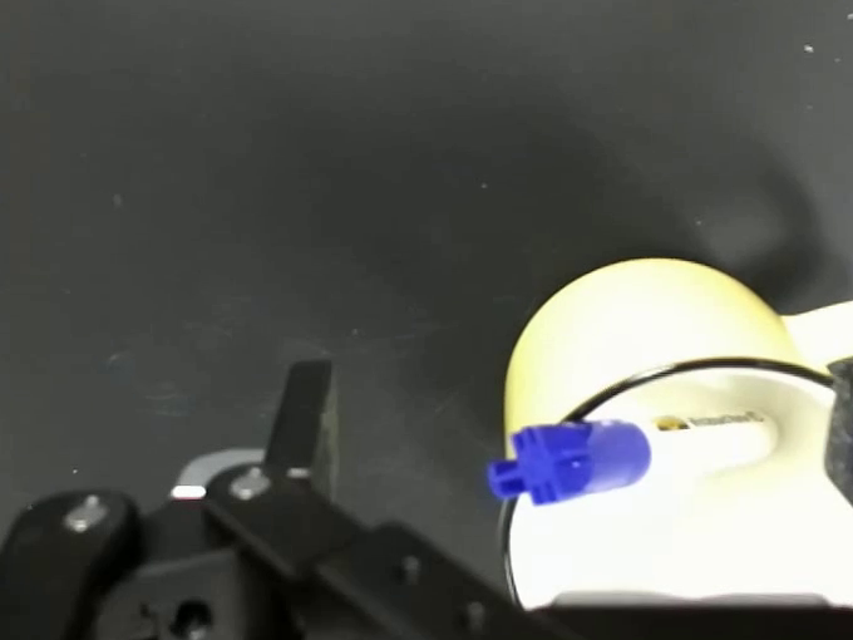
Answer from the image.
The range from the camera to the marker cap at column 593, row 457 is 18.1 cm.
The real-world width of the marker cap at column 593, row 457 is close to 1.4 cm.
